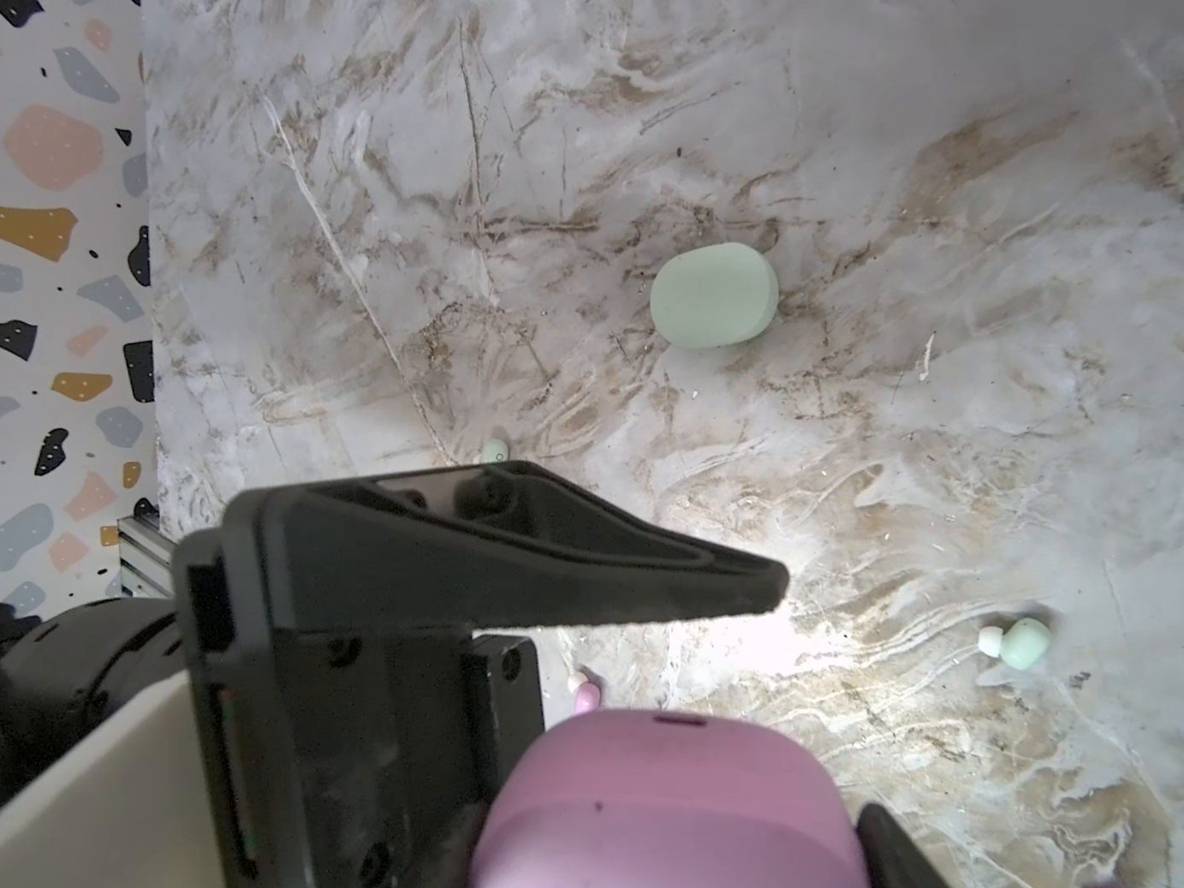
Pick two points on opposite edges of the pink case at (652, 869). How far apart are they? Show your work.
True size ≈ 5.6 cm
Edge pixels: (473, 860), (869, 880)
Size in pixels = √((869 - 473)² + (880 - 860)²) = 397 px
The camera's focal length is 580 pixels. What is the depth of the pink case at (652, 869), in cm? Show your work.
Distance from the camera = focal length × true size / size in pixels = 580 × 5.6 / 397 = 8.2 cm
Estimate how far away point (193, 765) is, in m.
0.100
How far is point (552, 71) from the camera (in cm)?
30.4
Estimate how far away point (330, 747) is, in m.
0.100
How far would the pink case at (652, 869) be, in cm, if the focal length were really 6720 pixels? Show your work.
Distance from the camera = focal length × true size / size in pixels = 6720 × 5.6 / 397 = 94.8 cm
